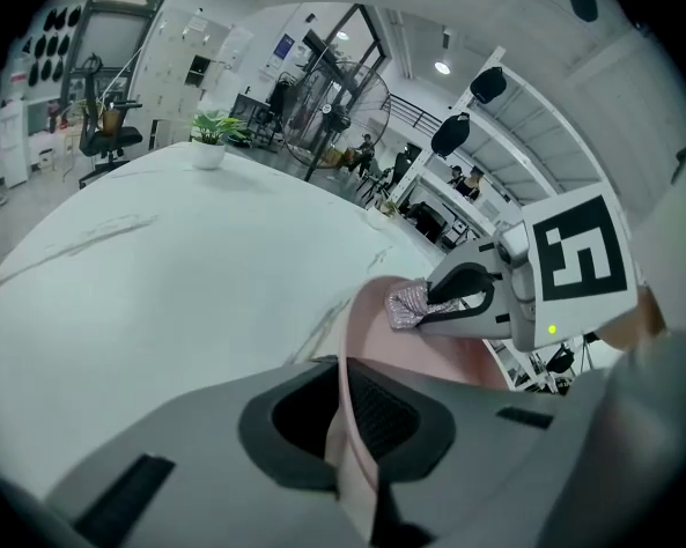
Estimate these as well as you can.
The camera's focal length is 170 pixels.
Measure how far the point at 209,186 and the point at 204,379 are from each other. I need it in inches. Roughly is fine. 9
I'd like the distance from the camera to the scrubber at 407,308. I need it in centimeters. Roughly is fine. 18
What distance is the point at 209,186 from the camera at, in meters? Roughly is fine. 0.19
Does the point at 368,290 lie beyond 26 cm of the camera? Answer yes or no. no
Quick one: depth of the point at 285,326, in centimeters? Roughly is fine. 12
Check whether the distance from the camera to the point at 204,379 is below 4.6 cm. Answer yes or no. no
